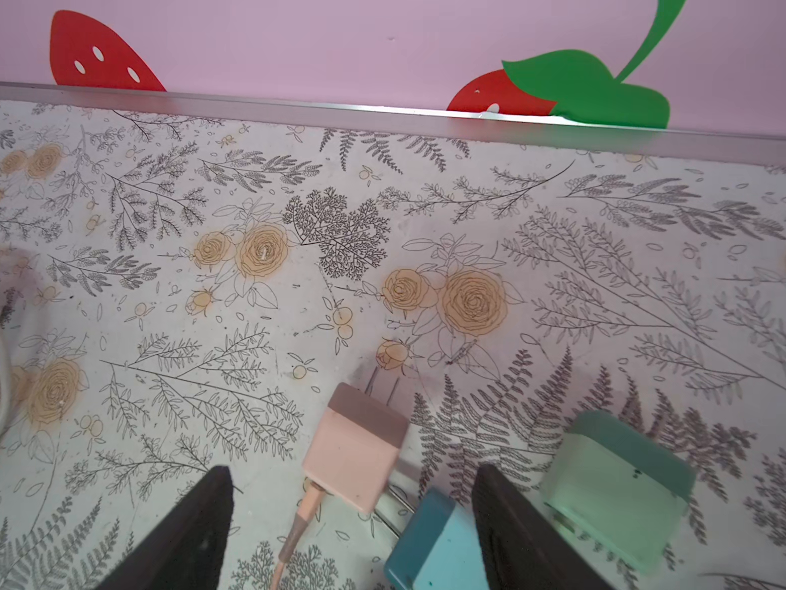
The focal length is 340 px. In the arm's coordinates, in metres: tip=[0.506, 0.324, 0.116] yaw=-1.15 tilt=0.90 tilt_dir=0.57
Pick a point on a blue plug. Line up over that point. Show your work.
Blue plug: at (437, 548)
Spot straight below the gripper: (378, 472)
Offset right in the image ≈ 0.025 m
Offset up in the image ≈ -0.028 m
Image right, in the arm's axes = (cos(yaw), sin(yaw)) = (cos(-1.15), sin(-1.15)) = (0.408, -0.913)
Image up, in the arm's axes = (-sin(yaw), cos(yaw)) = (0.913, 0.408)
Move = offset right × image right + offset up × image up = 0.025 × (0.408, -0.913) + (-0.028) × (0.913, 0.408) = (-0.015, -0.034) m
Goal = tip + move = (0.506, 0.324) + (-0.015, -0.034) = (0.491, 0.290) m
Length of the move = √((-0.015)² + (-0.034)²) = 0.037 m
Lined up before the move (within 0.02 m)? 0.037 ≥ 0.02, so no
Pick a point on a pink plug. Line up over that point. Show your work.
Pink plug: at (354, 451)
Spot straight below the gripper: (378, 472)
Offset right in the image ≈ -0.012 m
Offset up in the image ≈ 0.008 m
Image right, in the arm's axes = (cos(yaw), sin(yaw)) = (cos(-1.15), sin(-1.15)) = (0.408, -0.913)
Image up, in the arm's axes = (-sin(yaw), cos(yaw)) = (0.913, 0.408)
Move = offset right × image right + offset up × image up = -0.012 × (0.408, -0.913) + 0.008 × (0.913, 0.408) = (0.002, 0.014) m
Goal = tip + move = (0.506, 0.324) + (0.002, 0.014) = (0.508, 0.338) m
Length of the move = √(0.002² + 0.014²) = 0.014 m
Lined up before the move (within 0.02 m)? 0.014 < 0.02, so yes
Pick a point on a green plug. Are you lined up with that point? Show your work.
Green plug: at (618, 496)
Spot straight below the gripper: (378, 472)
Offset right in the image ≈ 0.099 m
Offset up in the image ≈ -0.008 m
Image right, in the arm's axes = (cos(yaw), sin(yaw)) = (cos(-1.15), sin(-1.15)) = (0.408, -0.913)
Image up, in the arm's axes = (-sin(yaw), cos(yaw)) = (0.913, 0.408)
Move = offset right × image right + offset up × image up = 0.099 × (0.408, -0.913) + (-0.008) × (0.913, 0.408) = (0.033, -0.094) m
Goal = tip + move = (0.506, 0.324) + (0.033, -0.094) = (0.539, 0.230) m
Length of the move = √(0.033² + (-0.094)²) = 0.100 m
Lined up (within 0.02 m)? 0.100 ≥ 0.02, so no
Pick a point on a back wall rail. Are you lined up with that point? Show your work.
Back wall rail: at (398, 112)
Spot straight below the gripper: (378, 472)
Offset right in the image ≈ 0.023 m
Offset up in the image ≈ 0.247 m
Image right, in the arm's axes = (cos(yaw), sin(yaw)) = (cos(-1.15), sin(-1.15)) = (0.408, -0.913)
Image up, in the arm's axes = (-sin(yaw), cos(yaw)) = (0.913, 0.408)
Move = offset right × image right + offset up × image up = 0.023 × (0.408, -0.913) + 0.247 × (0.913, 0.408) = (0.235, 0.080) m
Goal = tip + move = (0.506, 0.324) + (0.235, 0.080) = (0.741, 0.404) m
Length of the move = √(0.235² + 0.080²) = 0.248 m
Lined up (within 0.02 m)? 0.248 ≥ 0.02, so no
